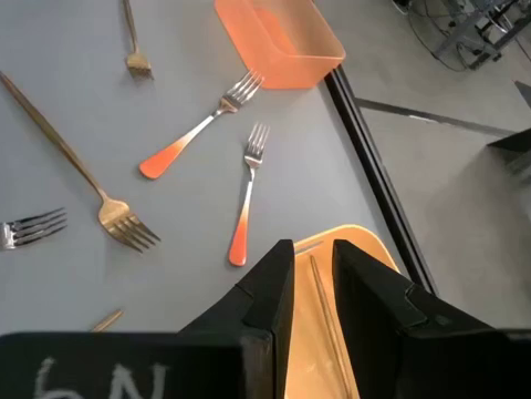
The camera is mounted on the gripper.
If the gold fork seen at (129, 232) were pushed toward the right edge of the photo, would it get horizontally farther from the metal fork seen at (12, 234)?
yes
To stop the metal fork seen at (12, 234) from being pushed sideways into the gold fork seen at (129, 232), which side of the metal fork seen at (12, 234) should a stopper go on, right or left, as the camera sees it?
right
